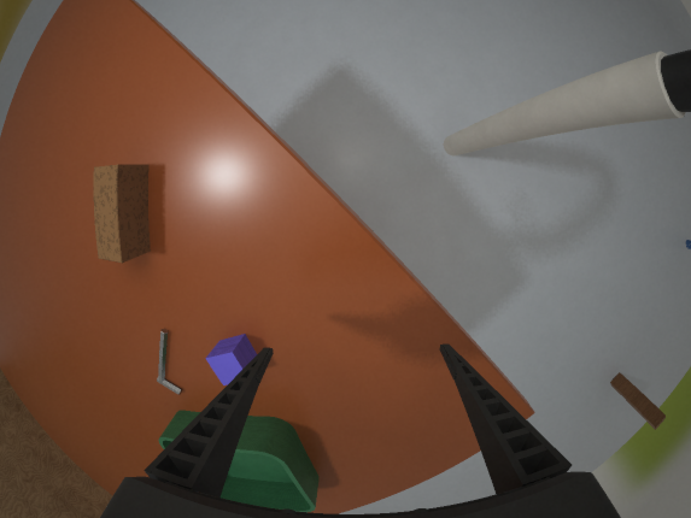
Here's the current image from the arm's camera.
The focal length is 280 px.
Prompt: How far is the hex key @ (163,364) from where the picture was taken?
A. 39.9 centimetres B. 64.2 centimetres C. 24.9 centimetres
Response: C

Prompt: What's the distance to the box @ (121,211) from the camera position?
A. 36.9 centimetres B. 168.1 centimetres C. 17.3 centimetres D. 78.8 centimetres
Response: C

Prompt: Which is at a greater distance from the camera, the tray @ (263,471) or the cube @ (230,357)?
A. the tray B. the cube
Response: A

Prompt: Depth order question: does pixel (300,458) come after pixel (404,141) going away from the camera?
A. Yes B. No
Response: B

Prompt: Straight-line distance, the hex key @ (163,364) to the box @ (121,211)?
A. 17.1 centimetres B. 10.2 centimetres
Response: A

Prompt: Taking depth into account, what's the distance between pixel (376,145) and the cube @ (230,357)?
A. 56.4 centimetres B. 103.3 centimetres
Response: B

Prompt: Using depth, how far is pixel (300,458) from the tray @ (263,471)?
A. 2.8 centimetres B. 5.3 centimetres C. 10.0 centimetres
Response: C

Prompt: Please determine how far apart pixel (210,87) and pixel (279,305) are.
A. 19.1 centimetres B. 87.9 centimetres C. 41.0 centimetres D. 8.9 centimetres
Response: A

